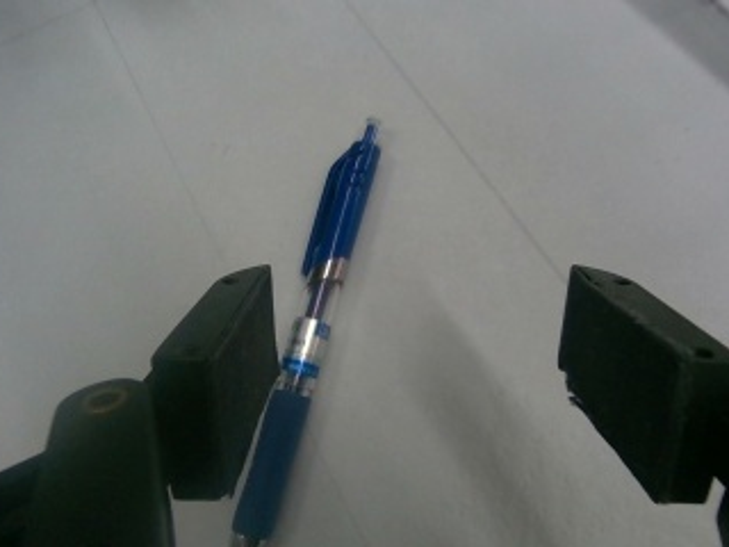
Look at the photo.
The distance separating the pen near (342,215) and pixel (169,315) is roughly 66 mm.
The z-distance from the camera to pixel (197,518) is 143 mm.
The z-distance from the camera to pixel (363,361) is 153 mm.
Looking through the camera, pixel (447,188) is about 171 mm away.
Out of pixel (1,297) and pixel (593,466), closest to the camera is pixel (593,466).
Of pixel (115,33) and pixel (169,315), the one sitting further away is pixel (115,33).
